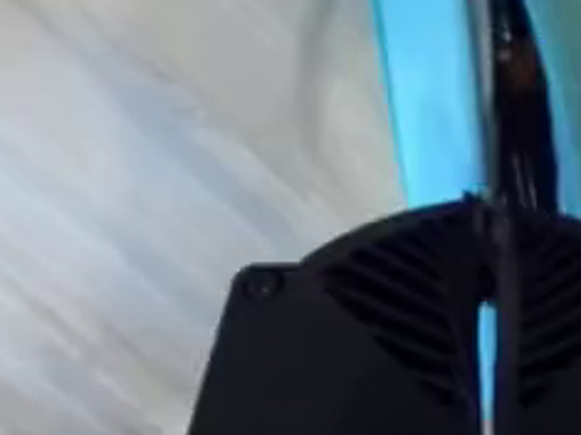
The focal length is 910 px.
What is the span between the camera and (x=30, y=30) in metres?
0.350

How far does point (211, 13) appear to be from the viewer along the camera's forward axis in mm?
330

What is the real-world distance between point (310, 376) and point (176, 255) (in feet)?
0.794

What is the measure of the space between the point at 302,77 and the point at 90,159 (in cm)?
8.9

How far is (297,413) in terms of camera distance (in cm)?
12.8

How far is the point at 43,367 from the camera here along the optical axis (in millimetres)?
406

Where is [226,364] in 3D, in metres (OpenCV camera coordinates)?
(-0.009, 0.021, 0.138)

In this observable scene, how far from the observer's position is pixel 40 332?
0.400 metres

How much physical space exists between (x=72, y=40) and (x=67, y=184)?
56 millimetres

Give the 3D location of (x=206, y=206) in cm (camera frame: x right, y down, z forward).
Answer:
(-3.1, -0.5, 35.9)

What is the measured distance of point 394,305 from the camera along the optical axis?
15.2 centimetres

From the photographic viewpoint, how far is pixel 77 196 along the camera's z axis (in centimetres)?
37.1

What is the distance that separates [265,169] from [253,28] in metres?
0.053

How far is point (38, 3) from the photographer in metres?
0.346

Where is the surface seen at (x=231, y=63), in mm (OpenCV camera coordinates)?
(-21, -56, 335)

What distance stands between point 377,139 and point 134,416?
16.3cm

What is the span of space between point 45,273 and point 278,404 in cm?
27.5

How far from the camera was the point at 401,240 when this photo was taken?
0.533 ft
